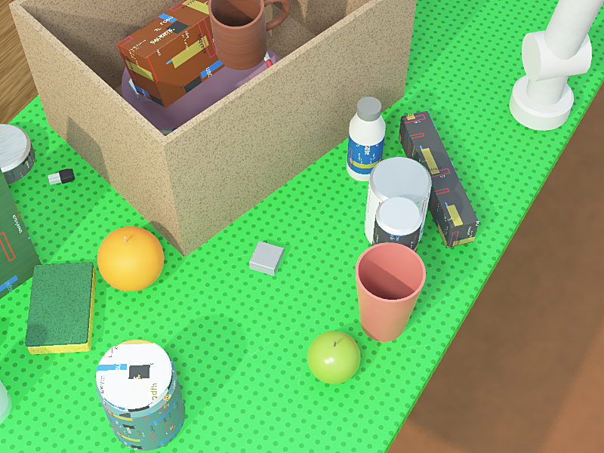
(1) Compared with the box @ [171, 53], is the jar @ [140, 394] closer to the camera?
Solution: yep
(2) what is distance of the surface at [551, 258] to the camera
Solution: ~208.0 centimetres
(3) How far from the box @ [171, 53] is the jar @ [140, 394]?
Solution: ~42.7 centimetres
